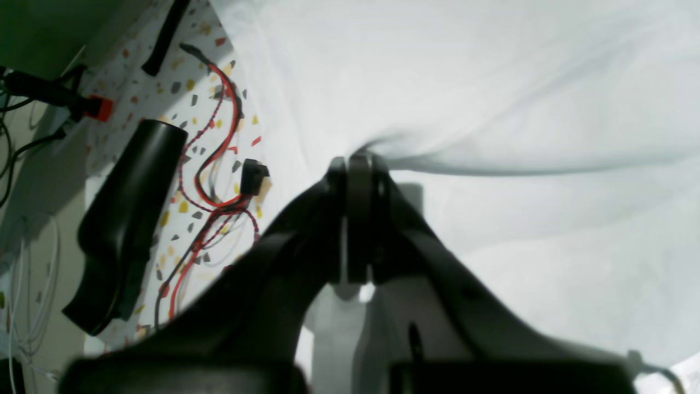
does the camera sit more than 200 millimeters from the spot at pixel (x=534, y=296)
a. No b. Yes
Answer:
a.
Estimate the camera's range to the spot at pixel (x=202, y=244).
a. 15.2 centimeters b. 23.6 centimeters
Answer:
b.
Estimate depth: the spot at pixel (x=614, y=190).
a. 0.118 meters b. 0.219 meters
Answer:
a.
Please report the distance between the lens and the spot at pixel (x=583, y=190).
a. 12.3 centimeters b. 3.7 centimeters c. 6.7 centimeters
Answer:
a.
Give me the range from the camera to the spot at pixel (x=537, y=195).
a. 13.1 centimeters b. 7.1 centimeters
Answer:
a.
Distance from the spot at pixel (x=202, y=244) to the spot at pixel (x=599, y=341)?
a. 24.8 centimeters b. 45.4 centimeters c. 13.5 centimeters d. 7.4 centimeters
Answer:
a.
